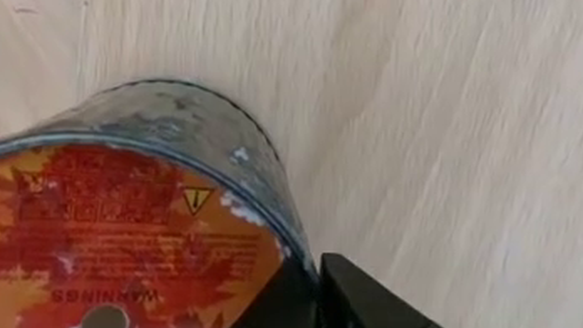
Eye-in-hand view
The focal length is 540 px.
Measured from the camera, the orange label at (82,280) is 4.0 in away.
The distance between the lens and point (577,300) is 7.0 in.
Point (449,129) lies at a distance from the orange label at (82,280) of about 4.4 in.
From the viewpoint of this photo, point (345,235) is 6.9 in away.
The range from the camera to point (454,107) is 6.4 in.
